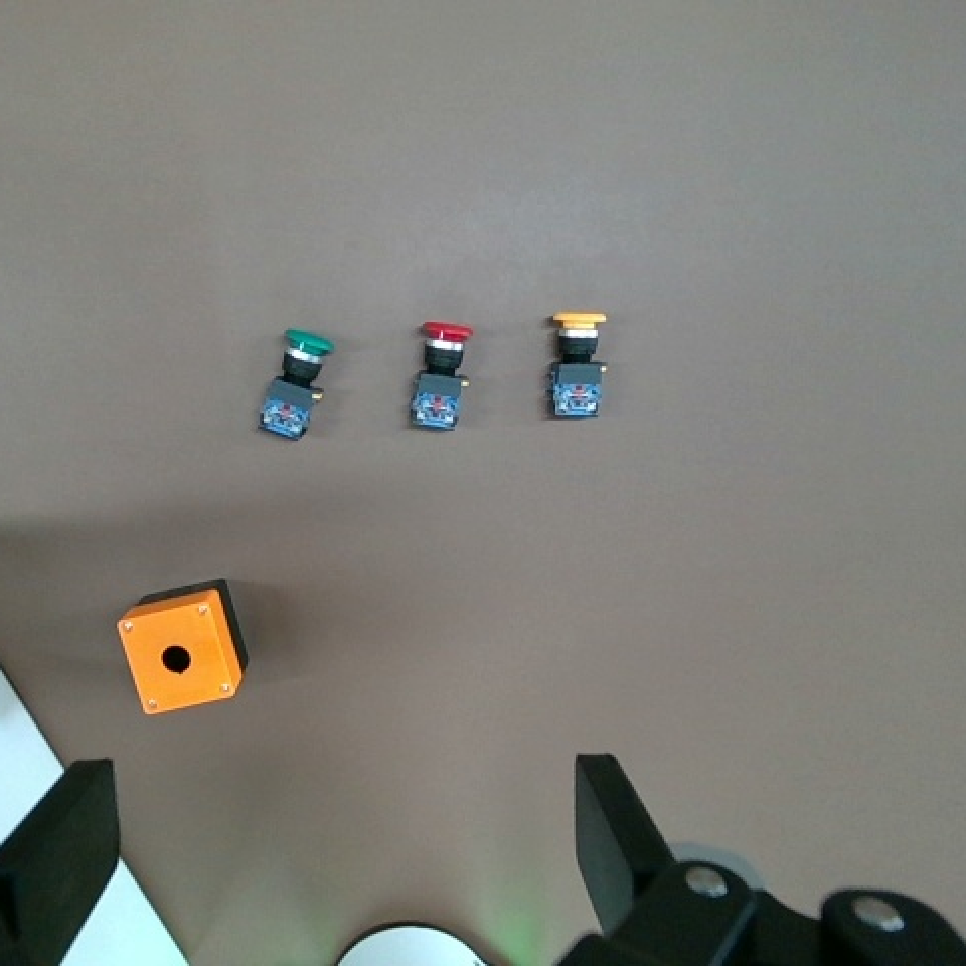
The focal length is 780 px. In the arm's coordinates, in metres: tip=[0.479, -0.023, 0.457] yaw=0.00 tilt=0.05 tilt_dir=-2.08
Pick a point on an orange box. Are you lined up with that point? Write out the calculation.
Orange box: at (184, 645)
Spot straight below the gripper: (392, 468)
Offset right in the picture ~ -0.155 m
Offset up in the picture ~ -0.124 m
Picture right, in the arm's axes = (cos(yaw), sin(yaw)) = (cos(0.00), sin(0.00)) = (1.000, 0.000)
Picture up, in the arm's axes = (-sin(yaw), cos(yaw)) = (0.000, 1.000)
Move = offset right * picture right + offset up * picture up = -0.155 * (1.000, 0.000) + (-0.124) * (0.000, 1.000) = (-0.155, -0.124) m
Goal = tip + move = (0.479, -0.023) + (-0.155, -0.124) = (0.324, -0.147) m
Distance to move = sqrt((-0.155)**2 + (-0.124)**2) = 0.198 m
Lined up (within 0.02 m)? 0.198 >= 0.02, so no
